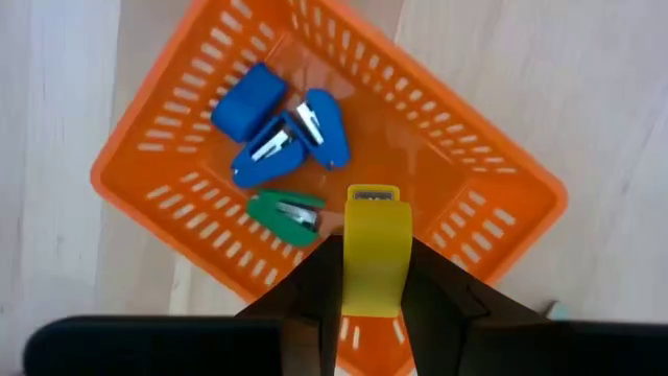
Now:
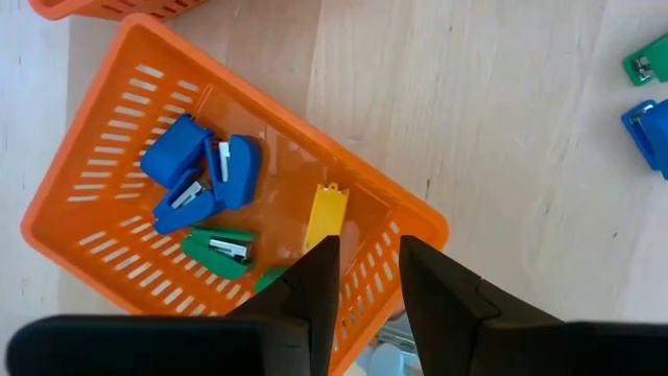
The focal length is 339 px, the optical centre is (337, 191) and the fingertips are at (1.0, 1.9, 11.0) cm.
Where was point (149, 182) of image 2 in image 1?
[209, 136]
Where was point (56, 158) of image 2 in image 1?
[138, 97]
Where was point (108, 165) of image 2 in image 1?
[180, 112]
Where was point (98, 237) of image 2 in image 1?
[164, 191]
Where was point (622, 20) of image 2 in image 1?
out of view
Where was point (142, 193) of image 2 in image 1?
[200, 148]
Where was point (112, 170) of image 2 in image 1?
[182, 118]
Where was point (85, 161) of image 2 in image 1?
[162, 104]
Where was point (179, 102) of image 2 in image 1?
[254, 49]
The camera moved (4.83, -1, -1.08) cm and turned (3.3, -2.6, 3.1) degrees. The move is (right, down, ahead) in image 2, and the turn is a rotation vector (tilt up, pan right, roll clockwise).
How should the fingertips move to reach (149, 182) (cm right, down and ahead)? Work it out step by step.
Match in image 1: (209, 136)
Lens distortion: small
Corrected for the turn = (209, 136) rotated by (-3.3, 2.6, -3.1) degrees = (225, 163)
Disparity in x = 225 - 149 = 76 px
Pixels from centre = 225 - 337 = -112 px
Depth = (focal length * move right - pixels from centre * move ahead) / disparity = (339 * 4.83 - (-112) * (-1.08)) / 76 = (1637.37 - 120.96) / 76 = 1516.41 / 76 = 20.0 cm
Right of the camera = (x - centre x) * depth / focal length = (149 - 337) * 20.0 / 339 = -11.1 cm
Down from the camera = (y - centre y) * depth / focal length = (182 - 191) * 20.0 / 339 = -0.5 cm
From the fingertips = (right, down, depth) - fingertips = (-11.1, -0.5, 20.0) - (1.0, 1.9, 11.0) = (-12.1, -2.4, 9.0) cm
Between the fingers? no
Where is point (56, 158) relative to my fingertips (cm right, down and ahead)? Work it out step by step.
Match in image 1: (138, 97)
Lens distortion: small
Corrected for the turn = (138, 97) rotated by (-3.3, 2.6, -3.1) degrees = (157, 130)
Disparity in x = 157 - 56 = 101 px
Pixels from centre = 157 - 337 = -180 px
Depth = (focal length * move right - pixels from centre * move ahead) / disparity = (339 * 4.83 - (-180) * (-1.08)) / 101 = (1637.37 - 194.4) / 101 = 1442.97 / 101 = 14.3 cm
Right of the camera ~ -12.0 cm
Down from the camera ~ -1.4 cm
From the fingertips = (right, down, depth) - fingertips = (-12.0, -1.4, 14.3) - (1.0, 1.9, 11.0) = (-13.0, -3.3, 3.3) cm
Between the fingers? no
